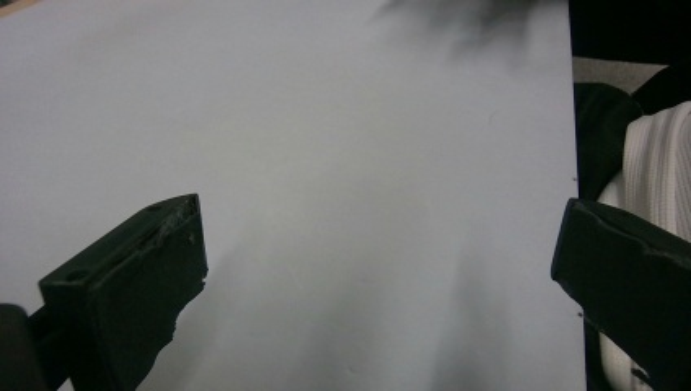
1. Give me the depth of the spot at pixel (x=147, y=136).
Close to 20.9 cm.
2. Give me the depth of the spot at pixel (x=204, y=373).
Close to 12.1 cm.
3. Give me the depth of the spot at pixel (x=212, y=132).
Close to 21.1 cm.
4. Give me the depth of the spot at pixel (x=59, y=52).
Close to 28.4 cm.
